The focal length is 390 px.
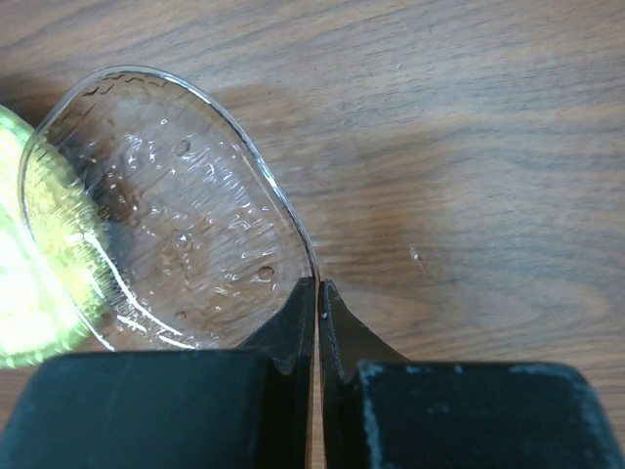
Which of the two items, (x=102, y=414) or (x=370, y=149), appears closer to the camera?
(x=102, y=414)

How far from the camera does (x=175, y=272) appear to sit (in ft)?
0.636

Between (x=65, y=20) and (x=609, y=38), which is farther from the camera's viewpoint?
(x=65, y=20)

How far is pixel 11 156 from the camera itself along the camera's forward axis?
205 mm

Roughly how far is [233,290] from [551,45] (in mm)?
173

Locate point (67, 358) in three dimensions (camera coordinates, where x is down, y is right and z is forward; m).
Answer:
(0.011, -0.023, 0.034)

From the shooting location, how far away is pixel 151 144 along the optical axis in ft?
0.612

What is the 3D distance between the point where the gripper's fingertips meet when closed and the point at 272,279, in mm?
39

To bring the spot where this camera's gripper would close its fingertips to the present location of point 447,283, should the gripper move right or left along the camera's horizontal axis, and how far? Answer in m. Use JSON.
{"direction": "right", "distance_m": 0.064}

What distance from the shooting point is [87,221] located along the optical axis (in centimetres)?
19.7

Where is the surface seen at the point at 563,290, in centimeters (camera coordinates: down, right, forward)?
(2.3, 11.3, 17.6)

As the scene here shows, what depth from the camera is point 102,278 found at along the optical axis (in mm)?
207

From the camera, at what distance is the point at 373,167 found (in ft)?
0.590

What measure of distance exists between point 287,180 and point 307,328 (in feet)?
0.361

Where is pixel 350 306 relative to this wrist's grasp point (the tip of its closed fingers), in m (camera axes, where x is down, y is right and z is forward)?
(0.017, 0.017, 0.052)

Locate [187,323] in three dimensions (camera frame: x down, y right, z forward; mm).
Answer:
(44, -70, 200)

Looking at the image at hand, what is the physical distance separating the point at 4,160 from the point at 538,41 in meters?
0.267

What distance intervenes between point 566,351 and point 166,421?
8.07 inches

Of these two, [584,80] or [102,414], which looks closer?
[102,414]

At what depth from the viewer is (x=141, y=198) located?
0.610 feet

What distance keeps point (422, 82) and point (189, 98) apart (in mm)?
108

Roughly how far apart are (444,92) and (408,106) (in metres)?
0.016

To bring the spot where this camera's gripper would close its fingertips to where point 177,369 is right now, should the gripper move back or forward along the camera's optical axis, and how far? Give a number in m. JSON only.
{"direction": "back", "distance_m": 0.116}

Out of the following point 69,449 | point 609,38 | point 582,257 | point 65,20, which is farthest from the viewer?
point 65,20

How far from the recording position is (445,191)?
17.6cm

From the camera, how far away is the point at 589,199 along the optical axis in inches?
6.43

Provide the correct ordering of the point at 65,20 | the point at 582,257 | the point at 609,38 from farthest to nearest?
1. the point at 65,20
2. the point at 582,257
3. the point at 609,38
